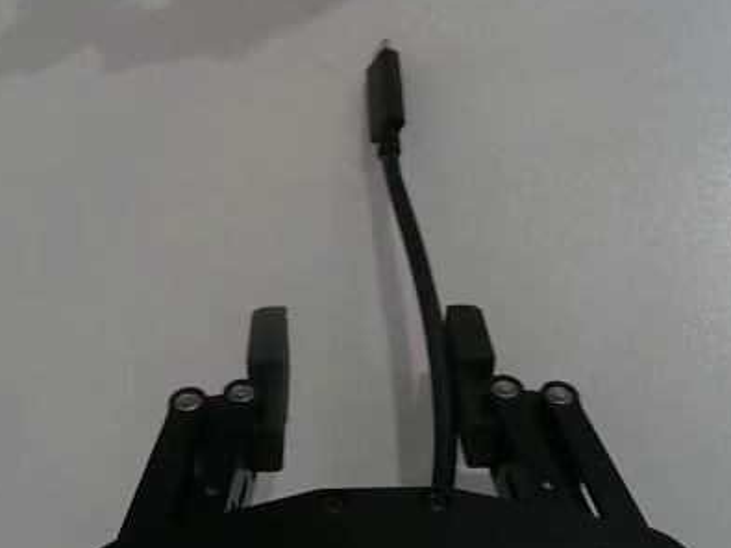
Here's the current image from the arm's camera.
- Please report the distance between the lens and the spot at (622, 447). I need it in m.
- I'd say 0.169 metres.
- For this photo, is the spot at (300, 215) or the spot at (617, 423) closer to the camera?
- It's the spot at (617, 423).
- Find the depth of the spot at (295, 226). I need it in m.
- Depth: 0.202 metres.
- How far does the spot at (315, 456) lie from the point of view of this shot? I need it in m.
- I'd say 0.174 metres.
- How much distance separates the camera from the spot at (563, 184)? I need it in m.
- Maybe 0.200 metres.
